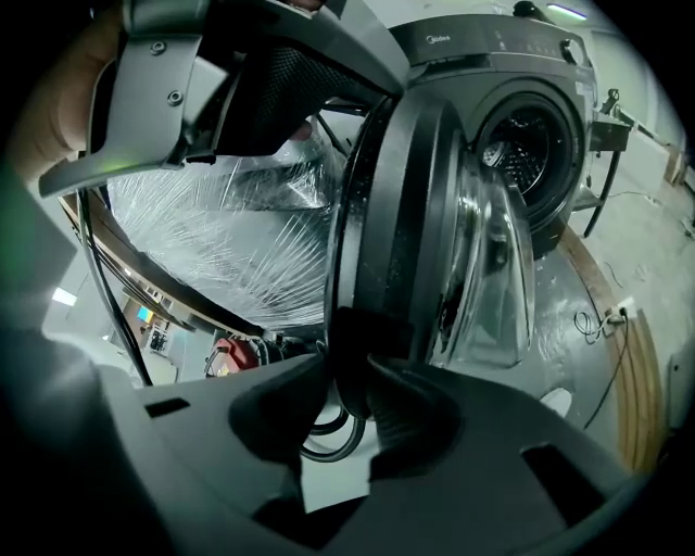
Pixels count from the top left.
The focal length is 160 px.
Is the spot at (329, 206) located more distant from the camera compared to the spot at (269, 289)? No.
Is the spot at (339, 146) located more distant from the camera compared to the spot at (238, 291)? Yes.
Is the spot at (298, 257) located more distant from the camera compared to the spot at (307, 344)? No.
Estimate how far the spot at (307, 344) lies from the spot at (238, 291) in the physical scene. In centimetres, please. 53.7
How far is the spot at (201, 203) from me, looking through this camera (centimetres)? 24.5
How far do you reckon the spot at (201, 203) is from the spot at (298, 257) (centimetres)? 23.6
